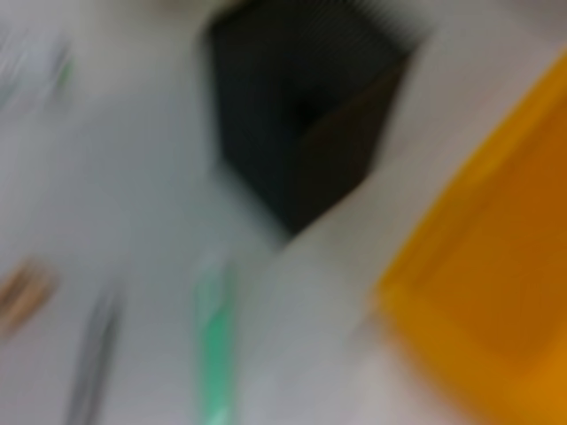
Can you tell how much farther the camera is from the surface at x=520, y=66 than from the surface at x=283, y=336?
3.3 inches
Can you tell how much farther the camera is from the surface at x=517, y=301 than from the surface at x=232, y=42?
2.8 inches
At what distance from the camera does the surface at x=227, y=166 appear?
12.8 inches
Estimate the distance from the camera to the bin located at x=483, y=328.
12.2 inches
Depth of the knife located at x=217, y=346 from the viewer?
11.7 inches
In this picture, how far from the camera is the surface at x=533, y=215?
13.4 inches
